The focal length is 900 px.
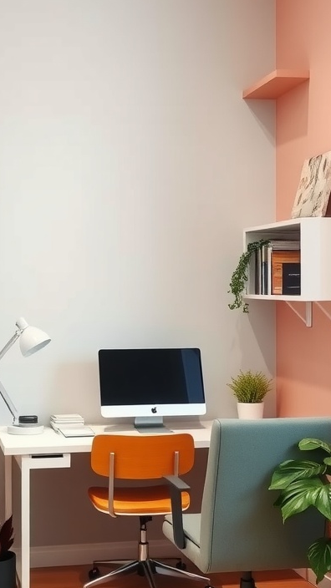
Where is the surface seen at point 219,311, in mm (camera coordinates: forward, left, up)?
(4585, -273, -91)

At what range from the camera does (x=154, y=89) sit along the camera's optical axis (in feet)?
14.8

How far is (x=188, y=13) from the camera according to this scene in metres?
4.57

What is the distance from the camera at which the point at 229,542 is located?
10.3 ft

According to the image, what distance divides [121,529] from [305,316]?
4.63 feet

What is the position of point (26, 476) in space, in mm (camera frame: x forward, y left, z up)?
(3753, 584, -767)

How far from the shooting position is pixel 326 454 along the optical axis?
3153 mm

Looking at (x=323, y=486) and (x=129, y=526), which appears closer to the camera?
(x=323, y=486)

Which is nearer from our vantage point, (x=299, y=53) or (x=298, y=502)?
(x=298, y=502)

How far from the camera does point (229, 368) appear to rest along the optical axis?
181 inches

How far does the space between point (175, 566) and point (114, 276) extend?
4.64ft

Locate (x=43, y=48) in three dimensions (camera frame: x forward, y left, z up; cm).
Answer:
(438, 59, 119)

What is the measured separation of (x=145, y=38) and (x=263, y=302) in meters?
1.45

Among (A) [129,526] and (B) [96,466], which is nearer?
(B) [96,466]

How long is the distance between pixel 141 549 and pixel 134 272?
1.34m

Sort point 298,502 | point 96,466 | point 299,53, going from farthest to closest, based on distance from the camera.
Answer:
point 299,53
point 96,466
point 298,502

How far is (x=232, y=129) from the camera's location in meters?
4.62

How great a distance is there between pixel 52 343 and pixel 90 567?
111 centimetres

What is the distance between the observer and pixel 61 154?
173 inches

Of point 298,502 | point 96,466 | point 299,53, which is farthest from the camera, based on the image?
point 299,53

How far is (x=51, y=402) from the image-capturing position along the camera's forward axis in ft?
14.4

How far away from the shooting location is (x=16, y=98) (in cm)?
435

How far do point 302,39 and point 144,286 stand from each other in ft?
4.59
